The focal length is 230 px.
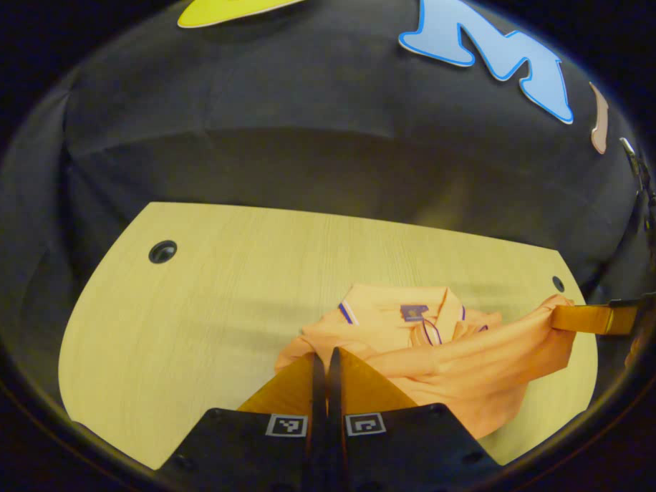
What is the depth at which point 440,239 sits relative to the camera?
0.44 meters

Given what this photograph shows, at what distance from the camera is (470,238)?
1.497 feet

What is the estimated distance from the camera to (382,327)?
271 mm

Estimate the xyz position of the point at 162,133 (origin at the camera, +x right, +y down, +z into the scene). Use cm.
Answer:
(-33.1, -26.0, 31.6)

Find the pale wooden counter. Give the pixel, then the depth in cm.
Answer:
(210, 311), 27.1 cm

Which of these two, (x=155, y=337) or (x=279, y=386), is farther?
(x=155, y=337)

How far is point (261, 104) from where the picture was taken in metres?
0.30

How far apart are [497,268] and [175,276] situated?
0.61 meters

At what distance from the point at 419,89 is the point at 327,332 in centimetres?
43.2

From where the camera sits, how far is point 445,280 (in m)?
0.36

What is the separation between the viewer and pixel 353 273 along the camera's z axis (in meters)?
0.35

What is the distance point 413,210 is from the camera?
1.412 ft

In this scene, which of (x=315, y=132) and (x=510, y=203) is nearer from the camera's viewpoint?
(x=315, y=132)

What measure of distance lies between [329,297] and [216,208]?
32.4 centimetres

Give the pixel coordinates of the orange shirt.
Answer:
(440, 354)

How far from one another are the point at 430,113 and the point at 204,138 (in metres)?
0.40

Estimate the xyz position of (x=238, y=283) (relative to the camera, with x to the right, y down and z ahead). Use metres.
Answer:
(-0.131, 0.063, 0.313)

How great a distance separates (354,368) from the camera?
11.5cm

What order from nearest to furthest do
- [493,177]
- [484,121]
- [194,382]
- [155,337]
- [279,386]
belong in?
[279,386]
[194,382]
[155,337]
[484,121]
[493,177]
